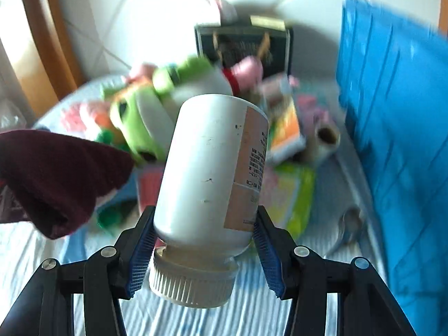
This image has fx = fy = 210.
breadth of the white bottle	5 cm
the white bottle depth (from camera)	9 cm
